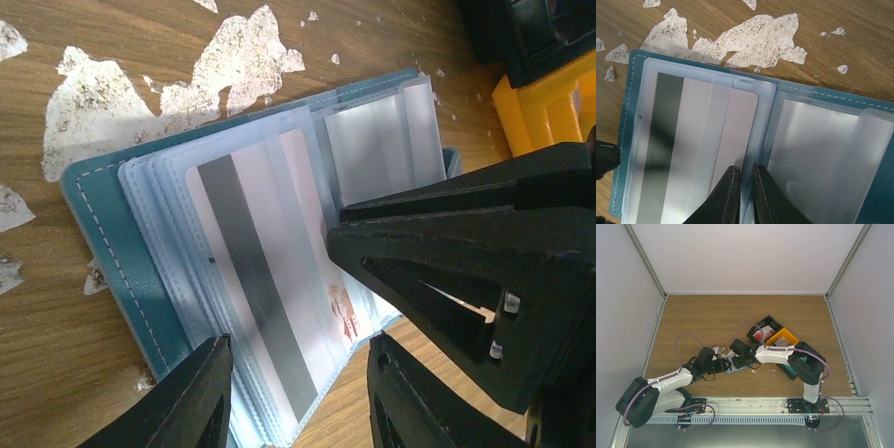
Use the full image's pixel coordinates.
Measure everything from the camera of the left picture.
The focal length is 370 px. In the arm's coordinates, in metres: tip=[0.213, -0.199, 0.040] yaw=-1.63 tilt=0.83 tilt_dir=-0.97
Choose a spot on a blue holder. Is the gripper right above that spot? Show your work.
Blue holder: pixel (98, 233)
Going straight down, the gripper lands at: (262, 345)
Offset right in the image ≈ -0.041 m
Offset up in the image ≈ 0.034 m
Image right, in the arm's axes = (cos(yaw), sin(yaw)) = (cos(-1.63), sin(-1.63)) = (-0.059, -0.998)
Image up, in the arm's axes = (-sin(yaw), cos(yaw)) = (0.998, -0.059)
Move = offset right × image right + offset up × image up = -0.041 × (-0.059, -0.998) + 0.034 × (0.998, -0.059) = (0.036, 0.039) m
Goal = tip + move = (0.213, -0.199) + (0.036, 0.039) = (0.249, -0.160) m
Distance to move = √(0.036² + 0.039²) = 0.053 m
Lined up (within 0.02 m)? 0.053 ≥ 0.02, so no
